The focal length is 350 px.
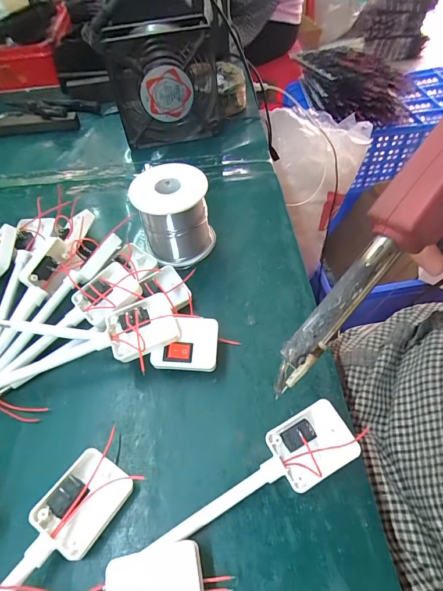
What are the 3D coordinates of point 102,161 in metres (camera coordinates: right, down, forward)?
(-0.147, -0.165, 0.428)

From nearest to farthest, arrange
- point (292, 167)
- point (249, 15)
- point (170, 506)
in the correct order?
1. point (170, 506)
2. point (292, 167)
3. point (249, 15)

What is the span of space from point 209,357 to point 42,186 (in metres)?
0.31

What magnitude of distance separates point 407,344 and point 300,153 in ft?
1.68

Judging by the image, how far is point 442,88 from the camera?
1.18 m

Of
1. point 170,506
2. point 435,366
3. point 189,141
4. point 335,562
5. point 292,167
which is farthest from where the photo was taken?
point 292,167

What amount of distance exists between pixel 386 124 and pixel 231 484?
1.15 metres

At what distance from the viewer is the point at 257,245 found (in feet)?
1.10

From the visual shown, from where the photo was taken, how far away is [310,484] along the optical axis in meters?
0.20

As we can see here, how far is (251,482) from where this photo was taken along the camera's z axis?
20.6cm

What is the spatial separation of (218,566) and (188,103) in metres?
0.44

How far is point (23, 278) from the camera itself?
28.2 cm

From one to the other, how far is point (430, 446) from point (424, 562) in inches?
3.23

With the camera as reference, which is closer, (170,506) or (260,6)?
(170,506)

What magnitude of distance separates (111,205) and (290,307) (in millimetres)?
228

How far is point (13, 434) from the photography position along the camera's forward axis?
0.24 meters

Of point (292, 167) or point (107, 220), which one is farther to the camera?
point (292, 167)

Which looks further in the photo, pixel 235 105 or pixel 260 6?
pixel 260 6

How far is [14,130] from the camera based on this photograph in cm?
48.0

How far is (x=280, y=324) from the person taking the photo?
28.3 cm

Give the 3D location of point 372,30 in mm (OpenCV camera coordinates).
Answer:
(932, -1636, 2144)

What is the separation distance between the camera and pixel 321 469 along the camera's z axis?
8.18 inches

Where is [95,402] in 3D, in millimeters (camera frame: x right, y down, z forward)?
(-92, 78, 252)
